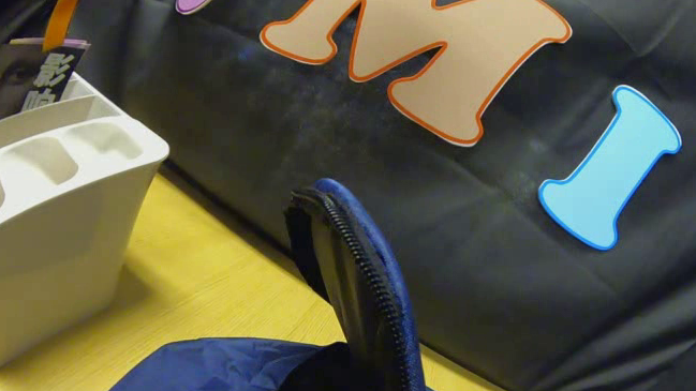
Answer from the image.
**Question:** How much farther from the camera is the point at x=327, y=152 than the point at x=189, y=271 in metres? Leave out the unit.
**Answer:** 0.092

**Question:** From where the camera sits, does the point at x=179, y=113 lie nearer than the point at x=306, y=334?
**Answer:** no

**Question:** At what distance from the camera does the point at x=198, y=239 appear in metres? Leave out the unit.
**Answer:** 0.497

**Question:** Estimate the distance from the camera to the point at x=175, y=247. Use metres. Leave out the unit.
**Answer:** 0.446

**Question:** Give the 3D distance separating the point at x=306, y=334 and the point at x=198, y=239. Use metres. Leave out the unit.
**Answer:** 0.234

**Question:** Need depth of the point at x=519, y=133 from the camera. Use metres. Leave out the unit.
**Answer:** 0.438

